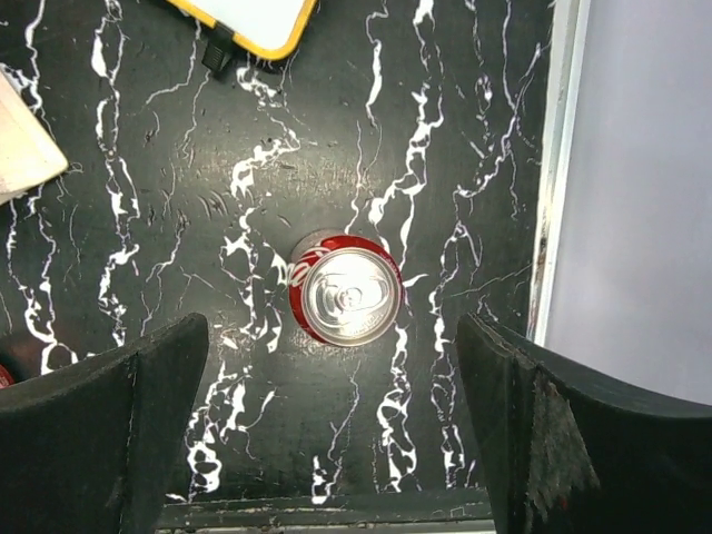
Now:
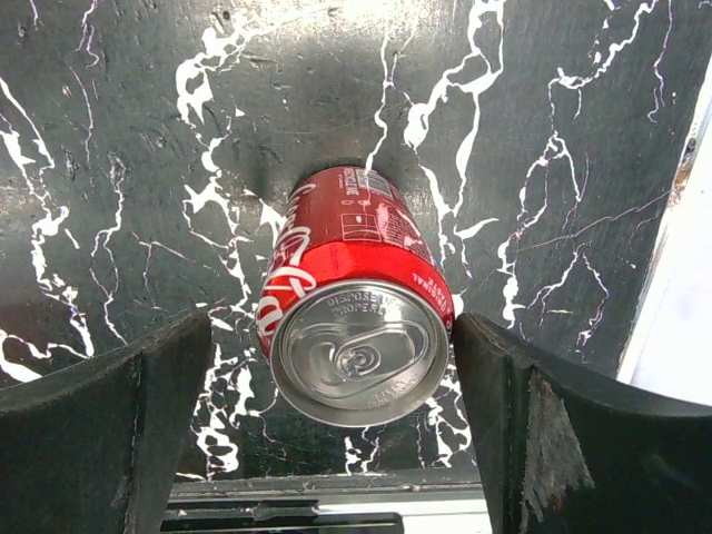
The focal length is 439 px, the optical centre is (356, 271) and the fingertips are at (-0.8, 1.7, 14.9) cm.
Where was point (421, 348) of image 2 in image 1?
[386, 295]
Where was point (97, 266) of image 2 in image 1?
[147, 290]
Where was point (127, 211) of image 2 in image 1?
[180, 251]
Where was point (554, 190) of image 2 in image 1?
[462, 258]
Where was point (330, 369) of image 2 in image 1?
[335, 305]
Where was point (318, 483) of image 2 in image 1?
[283, 520]
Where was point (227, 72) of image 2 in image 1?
[265, 170]
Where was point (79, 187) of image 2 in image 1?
[152, 232]
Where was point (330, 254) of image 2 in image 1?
[337, 241]
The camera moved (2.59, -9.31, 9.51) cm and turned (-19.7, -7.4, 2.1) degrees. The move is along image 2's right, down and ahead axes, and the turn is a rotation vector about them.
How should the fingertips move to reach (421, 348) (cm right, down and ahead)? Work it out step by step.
Match in image 1: (386, 295)
Lens distortion: small
With the camera's turn undone = (386, 295) rotated by (19.7, 7.4, -2.1) degrees = (445, 137)
Shift in y = 137 − 348 = -211 px
Pixels from centre = 137 − 271 = -134 px
Depth = (focal length × move down − pixels from centre × move ahead) / shift = (439 × (-9.31) − (-134) × 9.51) / (-211) = (-4087.09 − (-1274.34)) / (-211) = -2812.75 / (-211) = 13.3 cm
Right of the camera = (x − centre x) × depth / focal length = (421 − 356) × 13.3 / 439 = 2.0 cm
Down from the camera = (y − centre y) × depth / focal length = (348 − 271) × 13.3 / 439 = 2.3 cm
From the fingertips = (right, down, depth) − fingertips = (2.0, 2.3, 13.3) − (-0.8, 1.7, 14.9) = (2.8, 0.6, -1.6) cm
Between the fingers? maybe
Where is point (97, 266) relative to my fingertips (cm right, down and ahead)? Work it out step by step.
Match in image 1: (147, 290)
Lens distortion: small
With the camera's turn undone = (147, 290) rotated by (19.7, 7.4, -2.1) degrees = (204, 145)
Shift in y = 145 − 266 = -121 px
Pixels from centre = 145 − 271 = -126 px
Depth = (focal length × move down − pixels from centre × move ahead) / shift = (439 × (-9.31) − (-126) × 9.51) / (-121) = (-4087.09 − (-1198.26)) / (-121) = -2888.83 / (-121) = 23.9 cm
Right of the camera ≈ -14.3 cm
Down from the camera ≈ -0.3 cm
From the fingertips = (right, down, depth) − fingertips = (-14.3, -0.3, 23.9) − (-0.8, 1.7, 14.9) = (-13.5, -2.0, 9.0) cm
Between the fingers? no
